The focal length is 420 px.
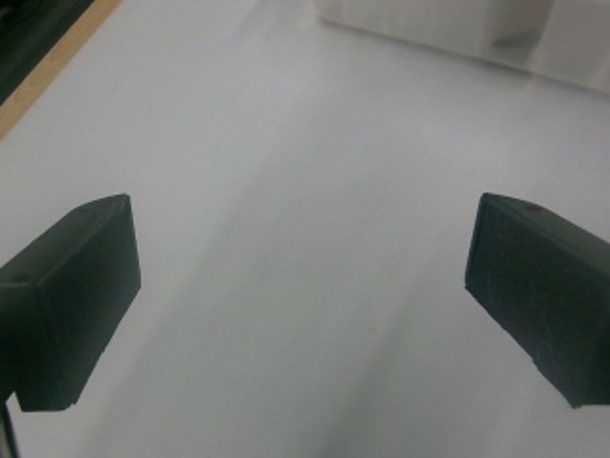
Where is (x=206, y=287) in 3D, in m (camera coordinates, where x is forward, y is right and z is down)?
(0.201, -0.048, 0.029)

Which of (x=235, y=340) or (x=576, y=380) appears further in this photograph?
(x=235, y=340)

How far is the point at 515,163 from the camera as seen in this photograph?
0.194 m

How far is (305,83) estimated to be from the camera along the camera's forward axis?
243mm

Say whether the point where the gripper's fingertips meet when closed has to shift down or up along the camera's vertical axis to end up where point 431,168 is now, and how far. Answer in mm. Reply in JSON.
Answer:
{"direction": "up", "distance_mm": 24}

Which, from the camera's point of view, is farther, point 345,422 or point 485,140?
point 485,140

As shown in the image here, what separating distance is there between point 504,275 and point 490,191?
4.29 inches

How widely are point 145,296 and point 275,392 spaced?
3.27 inches

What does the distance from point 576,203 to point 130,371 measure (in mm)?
212

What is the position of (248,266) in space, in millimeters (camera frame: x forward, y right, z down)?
(201, -28, 18)

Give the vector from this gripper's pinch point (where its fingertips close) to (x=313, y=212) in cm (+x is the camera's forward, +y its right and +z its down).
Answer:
(9.8, 0.7, -0.3)

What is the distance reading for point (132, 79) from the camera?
0.281m

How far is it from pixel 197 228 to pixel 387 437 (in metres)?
0.132

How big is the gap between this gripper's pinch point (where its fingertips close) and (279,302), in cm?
9.1

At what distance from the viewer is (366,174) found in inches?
8.18

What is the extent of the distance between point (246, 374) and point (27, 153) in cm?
22.5

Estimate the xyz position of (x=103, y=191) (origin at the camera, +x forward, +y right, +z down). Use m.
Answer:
(0.242, -0.122, -0.023)

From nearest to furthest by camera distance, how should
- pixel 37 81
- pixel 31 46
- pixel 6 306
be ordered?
pixel 6 306, pixel 37 81, pixel 31 46

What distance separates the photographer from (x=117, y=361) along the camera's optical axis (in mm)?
194

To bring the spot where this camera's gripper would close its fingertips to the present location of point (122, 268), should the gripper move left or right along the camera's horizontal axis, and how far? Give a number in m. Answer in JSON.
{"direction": "left", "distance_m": 0.038}

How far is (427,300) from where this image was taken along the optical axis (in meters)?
0.176

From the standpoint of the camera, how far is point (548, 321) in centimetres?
8.2

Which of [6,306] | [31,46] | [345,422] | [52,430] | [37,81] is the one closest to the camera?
[6,306]

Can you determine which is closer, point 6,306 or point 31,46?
point 6,306

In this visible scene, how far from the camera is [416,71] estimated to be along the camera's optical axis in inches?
8.95

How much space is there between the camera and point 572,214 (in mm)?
179

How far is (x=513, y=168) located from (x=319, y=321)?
11.1 cm
